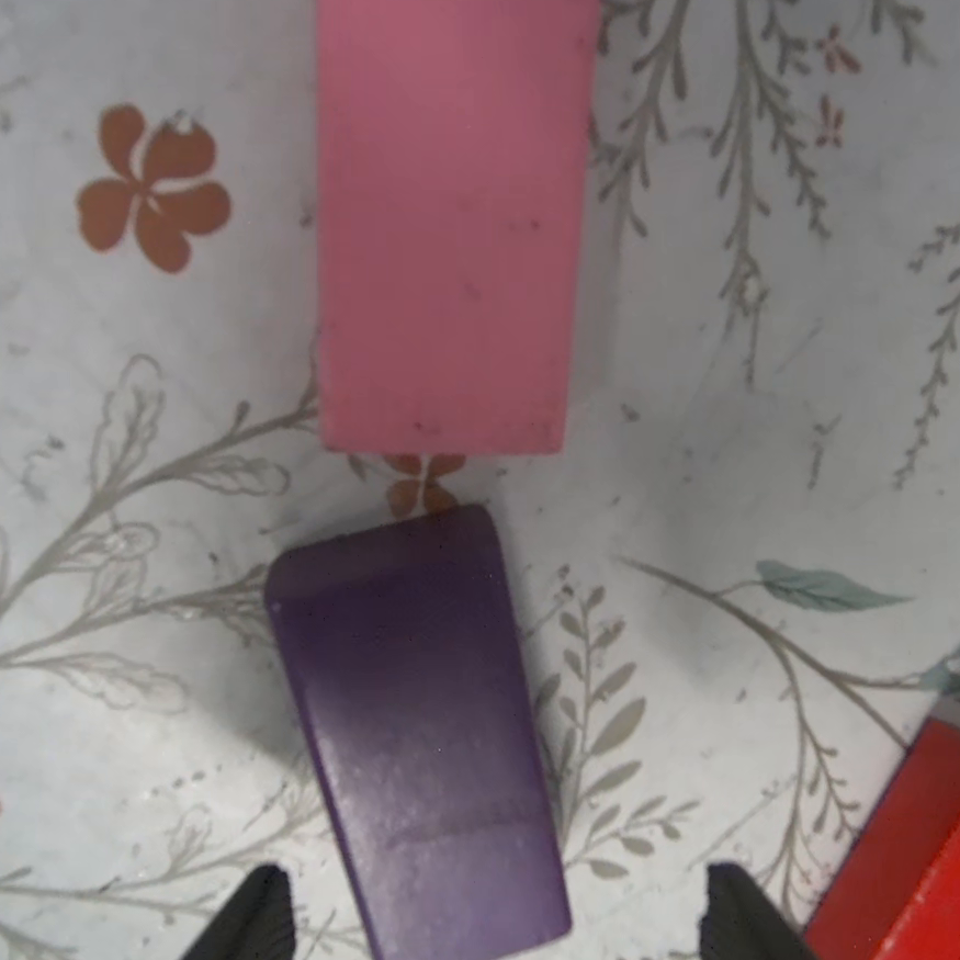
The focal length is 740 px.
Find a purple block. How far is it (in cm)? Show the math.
Position in the image: (418, 737)
Edge pixels: (317, 778), (537, 719)
Span in pixels = sqrt((537 - 317)^2 + (778 - 719)^2) = 228 px
Physical span: about 2.9 cm
Distance from the camera = focal length * physical span / span in pixels = 740 * 2.9 / 228 = 9.4 cm
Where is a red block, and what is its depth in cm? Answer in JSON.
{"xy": [955, 887], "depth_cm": 12.0}
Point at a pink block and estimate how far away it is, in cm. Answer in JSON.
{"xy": [453, 145], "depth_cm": 7.5}
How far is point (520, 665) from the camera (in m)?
0.094
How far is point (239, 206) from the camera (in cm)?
8.6
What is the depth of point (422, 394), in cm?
8.1
